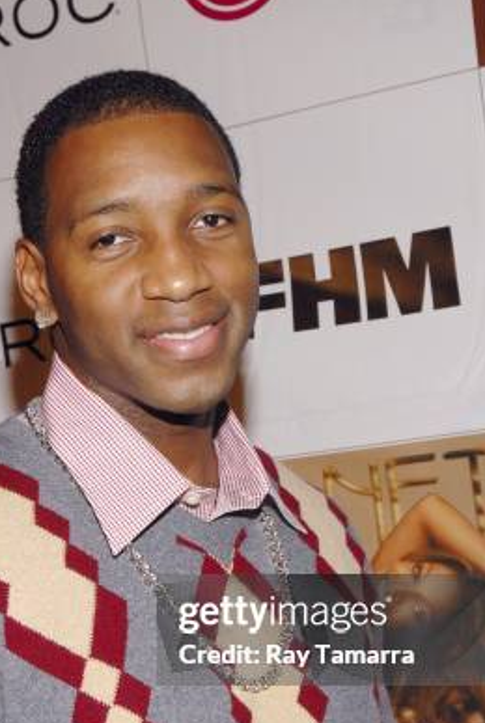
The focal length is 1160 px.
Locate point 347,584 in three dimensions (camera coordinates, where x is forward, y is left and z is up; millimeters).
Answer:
(1073, -99, -208)

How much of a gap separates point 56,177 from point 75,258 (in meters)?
0.08

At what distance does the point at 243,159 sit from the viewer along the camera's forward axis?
62.5 inches

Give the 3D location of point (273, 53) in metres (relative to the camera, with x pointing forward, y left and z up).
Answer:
(1.58, -0.04, 0.41)

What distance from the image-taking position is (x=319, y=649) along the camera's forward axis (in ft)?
3.26

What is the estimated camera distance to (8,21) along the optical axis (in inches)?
67.7

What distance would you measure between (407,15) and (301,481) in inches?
27.2

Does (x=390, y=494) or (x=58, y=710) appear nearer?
(x=58, y=710)

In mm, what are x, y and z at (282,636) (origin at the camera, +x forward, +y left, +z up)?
(965, -34, -232)

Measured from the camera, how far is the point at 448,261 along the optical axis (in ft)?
4.87

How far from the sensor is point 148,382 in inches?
36.6

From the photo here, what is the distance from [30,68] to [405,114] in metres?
0.56

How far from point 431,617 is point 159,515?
23.6 inches

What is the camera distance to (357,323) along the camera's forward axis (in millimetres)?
1523

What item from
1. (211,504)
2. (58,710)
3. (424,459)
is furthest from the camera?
(424,459)

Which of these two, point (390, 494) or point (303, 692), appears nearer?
point (303, 692)

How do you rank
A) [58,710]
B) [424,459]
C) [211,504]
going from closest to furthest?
[58,710], [211,504], [424,459]

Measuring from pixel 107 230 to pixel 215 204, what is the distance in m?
0.09

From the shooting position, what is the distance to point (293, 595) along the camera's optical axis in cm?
100

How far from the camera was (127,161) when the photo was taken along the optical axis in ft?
3.05

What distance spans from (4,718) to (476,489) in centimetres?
82

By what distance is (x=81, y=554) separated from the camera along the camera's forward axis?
2.86 feet

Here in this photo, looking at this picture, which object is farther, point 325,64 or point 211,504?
point 325,64
